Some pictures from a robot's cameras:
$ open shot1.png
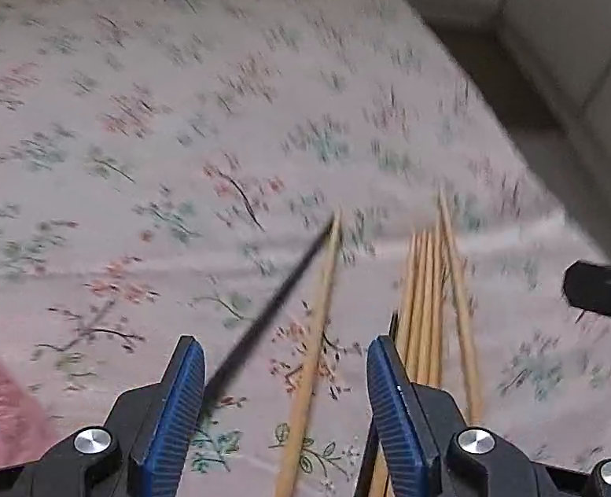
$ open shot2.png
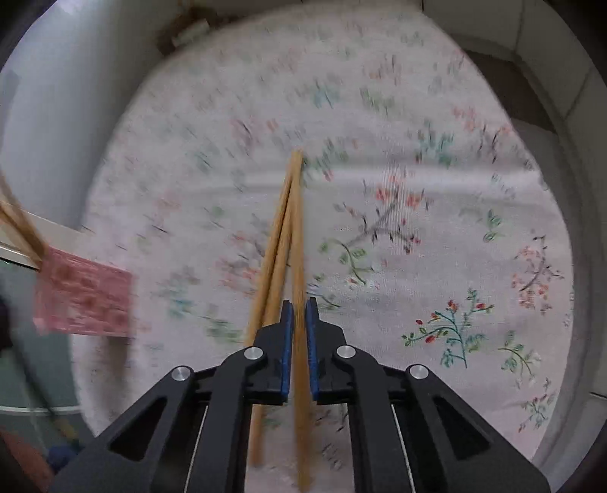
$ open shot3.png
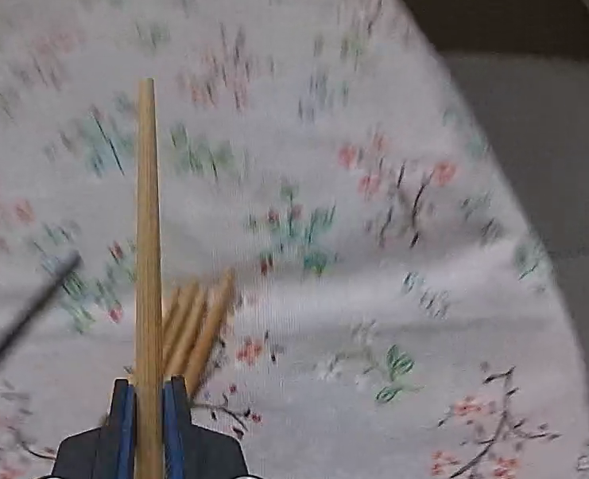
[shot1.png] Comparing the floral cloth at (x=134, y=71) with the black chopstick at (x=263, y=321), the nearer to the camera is the black chopstick.
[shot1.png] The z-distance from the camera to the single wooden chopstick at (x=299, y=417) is 23.4 cm.
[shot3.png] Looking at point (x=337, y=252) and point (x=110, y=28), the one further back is point (x=110, y=28).
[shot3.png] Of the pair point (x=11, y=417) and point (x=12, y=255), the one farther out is point (x=12, y=255).
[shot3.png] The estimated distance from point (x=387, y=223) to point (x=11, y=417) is 18.7 cm.
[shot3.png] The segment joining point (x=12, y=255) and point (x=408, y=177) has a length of 19.4 cm.
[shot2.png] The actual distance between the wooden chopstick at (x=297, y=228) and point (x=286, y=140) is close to 8.1 cm.
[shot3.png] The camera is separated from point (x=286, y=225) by 21.6 cm.
